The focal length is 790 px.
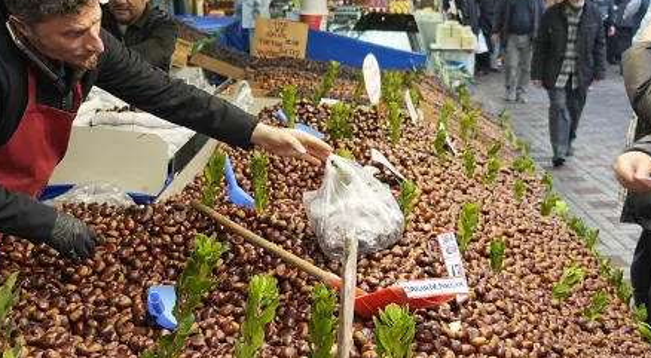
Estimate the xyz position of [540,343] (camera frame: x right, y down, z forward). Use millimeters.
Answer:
(644, 494, 2300)

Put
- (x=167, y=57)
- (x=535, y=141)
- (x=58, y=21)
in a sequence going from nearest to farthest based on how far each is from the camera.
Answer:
(x=58, y=21) < (x=167, y=57) < (x=535, y=141)

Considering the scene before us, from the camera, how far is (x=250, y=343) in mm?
1758

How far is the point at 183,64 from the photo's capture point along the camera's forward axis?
19.0 feet

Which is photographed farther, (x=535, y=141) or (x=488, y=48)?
(x=488, y=48)

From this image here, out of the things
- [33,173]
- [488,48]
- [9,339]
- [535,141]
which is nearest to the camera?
[9,339]

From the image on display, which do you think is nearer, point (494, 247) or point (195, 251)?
point (195, 251)

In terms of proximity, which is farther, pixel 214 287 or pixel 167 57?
pixel 167 57

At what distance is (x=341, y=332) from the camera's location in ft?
4.69

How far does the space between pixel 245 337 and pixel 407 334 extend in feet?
1.20

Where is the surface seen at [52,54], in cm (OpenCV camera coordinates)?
(-79, -36, 239)

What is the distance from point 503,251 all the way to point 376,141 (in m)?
1.25

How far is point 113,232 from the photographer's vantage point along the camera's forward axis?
2571mm

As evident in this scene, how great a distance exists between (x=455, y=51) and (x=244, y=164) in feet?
21.3

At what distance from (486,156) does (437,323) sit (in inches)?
92.9

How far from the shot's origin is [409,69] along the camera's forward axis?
6328 millimetres

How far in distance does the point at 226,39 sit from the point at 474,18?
5938 millimetres

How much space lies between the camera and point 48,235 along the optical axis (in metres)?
2.31

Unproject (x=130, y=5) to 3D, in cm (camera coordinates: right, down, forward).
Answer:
(-108, -97, 455)

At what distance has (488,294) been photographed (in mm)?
2463

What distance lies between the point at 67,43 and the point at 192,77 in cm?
298

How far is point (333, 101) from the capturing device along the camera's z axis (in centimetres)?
467

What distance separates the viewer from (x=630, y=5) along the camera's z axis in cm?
1121
